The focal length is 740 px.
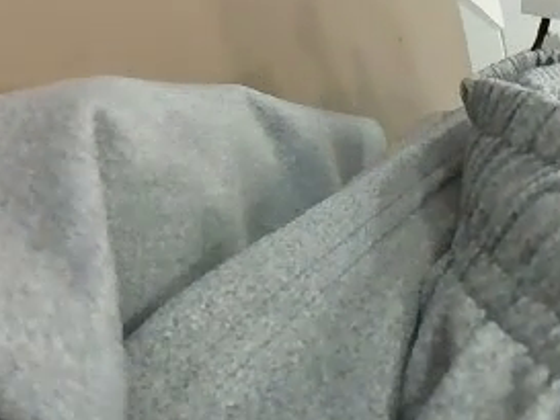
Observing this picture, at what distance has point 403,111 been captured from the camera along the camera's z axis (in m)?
0.442

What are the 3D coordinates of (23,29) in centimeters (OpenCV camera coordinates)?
(-5.9, -4.2, 16.3)

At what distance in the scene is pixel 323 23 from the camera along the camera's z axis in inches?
13.57

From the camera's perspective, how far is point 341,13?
1.220 feet

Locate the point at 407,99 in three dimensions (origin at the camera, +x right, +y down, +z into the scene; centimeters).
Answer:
(8.0, -7.0, 46.0)

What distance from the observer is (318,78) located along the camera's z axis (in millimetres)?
326

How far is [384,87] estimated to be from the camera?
0.415 metres

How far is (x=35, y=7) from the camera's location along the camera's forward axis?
0.167m

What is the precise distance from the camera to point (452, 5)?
0.660 metres

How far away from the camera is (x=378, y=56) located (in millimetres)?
419

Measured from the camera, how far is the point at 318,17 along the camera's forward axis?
33.9 cm
